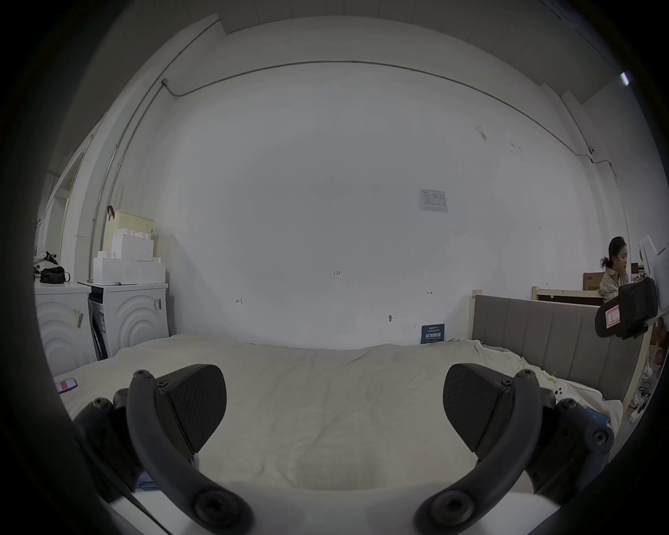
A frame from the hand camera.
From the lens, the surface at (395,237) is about 1.21 m away.
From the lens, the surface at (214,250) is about 1.22 m away.
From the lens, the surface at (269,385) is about 0.64 m away.
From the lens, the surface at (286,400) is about 0.56 m away.
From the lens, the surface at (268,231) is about 1.22 m away.
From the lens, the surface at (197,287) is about 1.21 m away.
